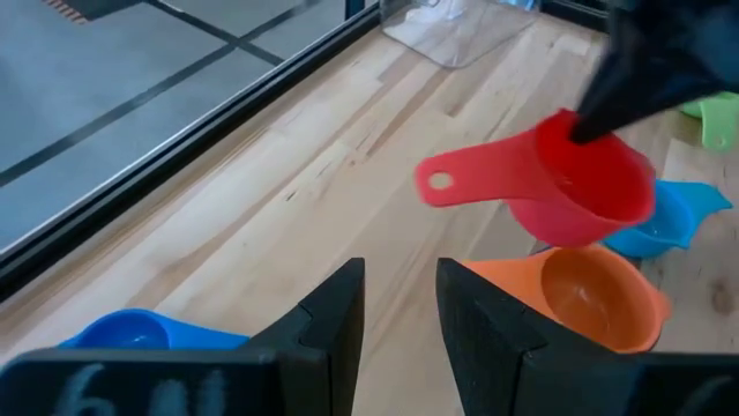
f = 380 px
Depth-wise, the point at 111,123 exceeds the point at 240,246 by 51 inches.
